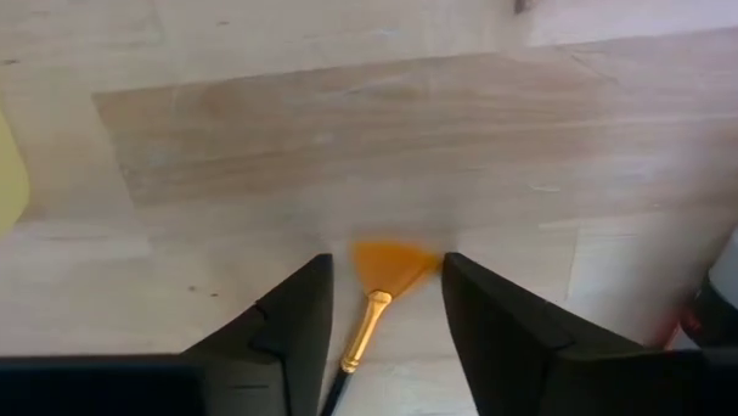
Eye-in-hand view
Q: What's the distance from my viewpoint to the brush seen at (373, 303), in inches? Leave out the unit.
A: 4.4
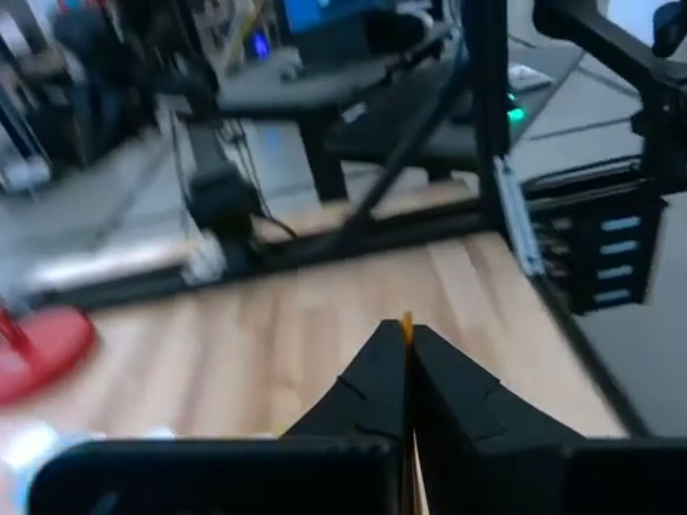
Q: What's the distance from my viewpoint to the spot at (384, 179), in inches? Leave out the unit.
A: 22.7
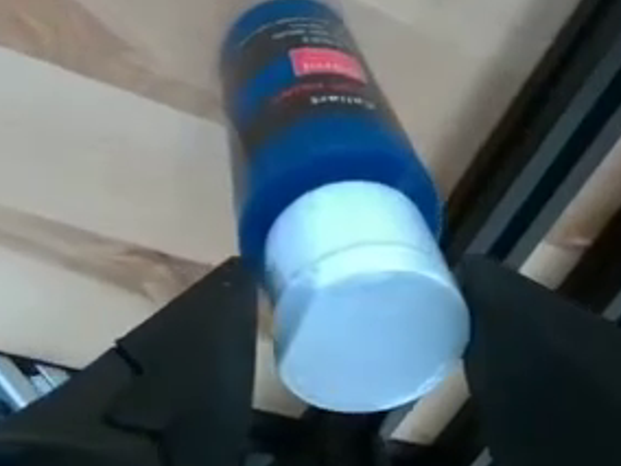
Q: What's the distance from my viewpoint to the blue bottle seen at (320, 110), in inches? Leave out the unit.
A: 4.8
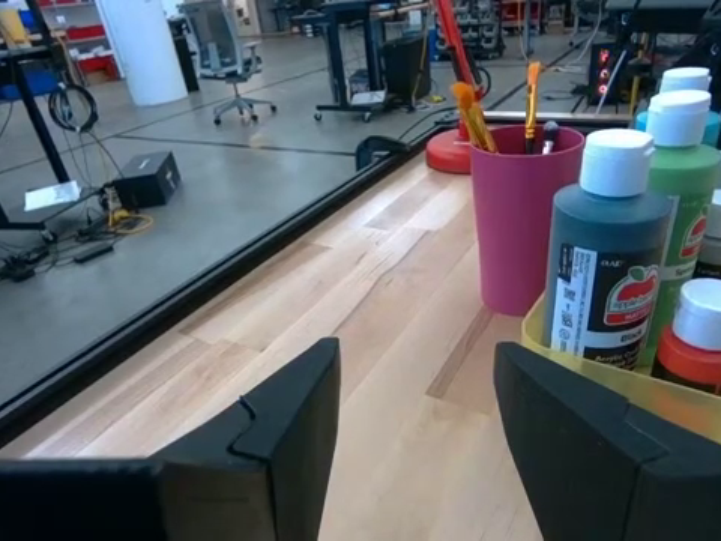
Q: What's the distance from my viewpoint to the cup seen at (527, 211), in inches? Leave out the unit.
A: 12.6
